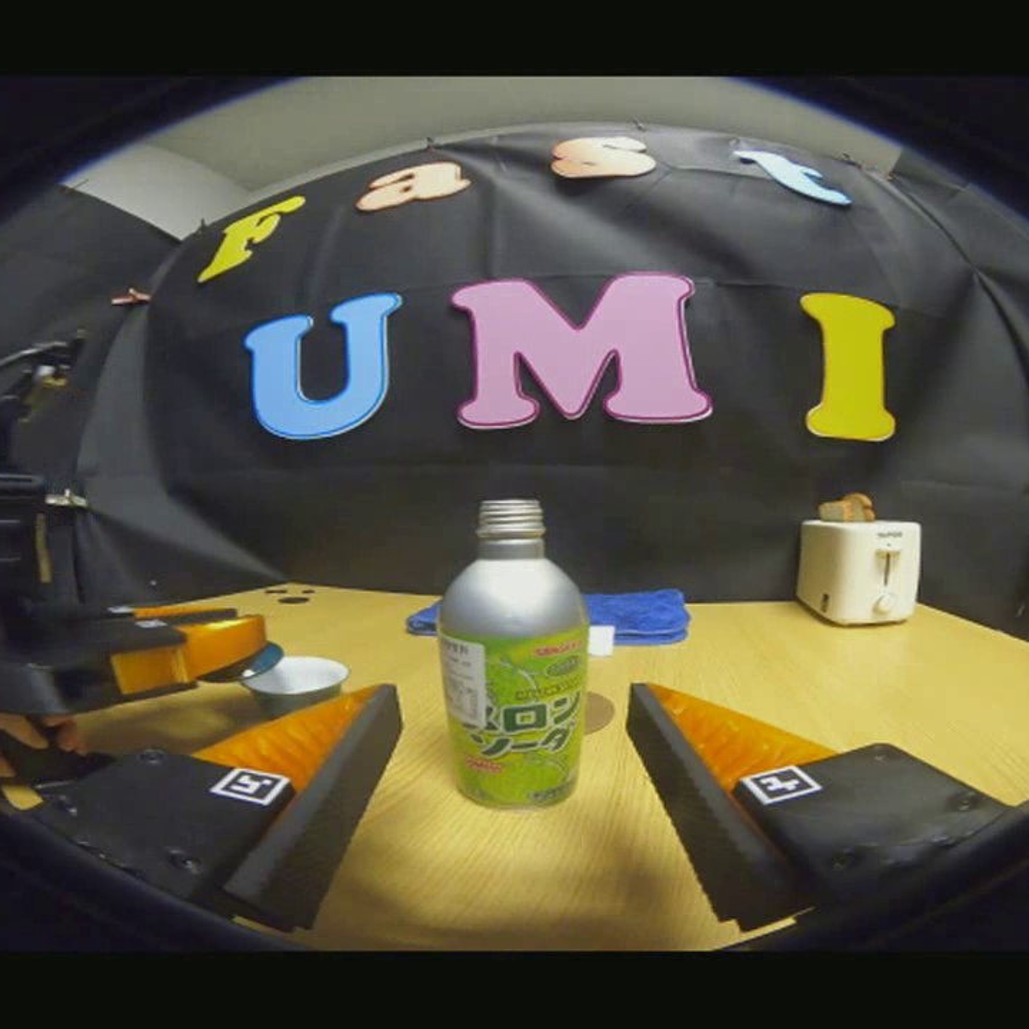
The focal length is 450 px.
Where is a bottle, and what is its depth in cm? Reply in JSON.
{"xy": [515, 612], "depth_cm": 17.0}
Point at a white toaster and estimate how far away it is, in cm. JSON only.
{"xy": [858, 555], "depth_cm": 42.2}
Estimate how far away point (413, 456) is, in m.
0.702
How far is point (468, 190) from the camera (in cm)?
58.4
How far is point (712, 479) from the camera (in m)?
0.611
